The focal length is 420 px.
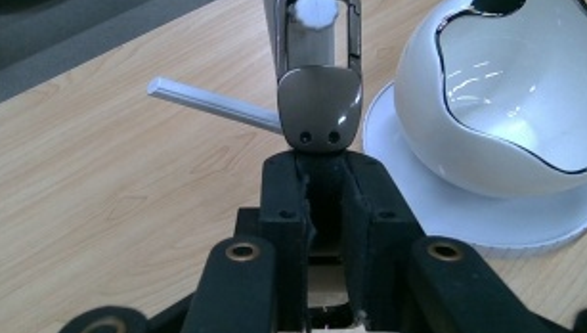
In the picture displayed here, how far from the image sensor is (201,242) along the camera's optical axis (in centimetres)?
28.4

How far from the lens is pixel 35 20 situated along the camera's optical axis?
149.3 centimetres

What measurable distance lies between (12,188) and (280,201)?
1.066 ft

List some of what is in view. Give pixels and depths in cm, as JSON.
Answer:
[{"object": "table", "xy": [44, 182], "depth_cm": 32.4}]

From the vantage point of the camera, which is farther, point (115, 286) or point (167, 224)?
point (167, 224)

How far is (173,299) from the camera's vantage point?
10.35 inches

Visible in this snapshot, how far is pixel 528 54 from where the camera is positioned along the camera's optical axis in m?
0.284

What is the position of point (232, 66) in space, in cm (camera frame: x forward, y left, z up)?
(38.5, 5.7, 9.4)

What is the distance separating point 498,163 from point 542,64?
0.371ft

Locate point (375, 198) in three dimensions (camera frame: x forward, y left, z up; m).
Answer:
(0.088, -0.017, -0.007)

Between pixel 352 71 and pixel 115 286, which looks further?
pixel 115 286

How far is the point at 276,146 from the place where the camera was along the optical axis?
0.327 metres

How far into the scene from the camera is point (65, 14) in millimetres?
1497

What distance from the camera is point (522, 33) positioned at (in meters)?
0.278

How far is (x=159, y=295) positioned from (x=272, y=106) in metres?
0.174

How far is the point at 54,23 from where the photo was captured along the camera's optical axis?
1.472 meters

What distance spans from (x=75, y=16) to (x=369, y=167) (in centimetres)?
169.9

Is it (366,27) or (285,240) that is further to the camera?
(366,27)
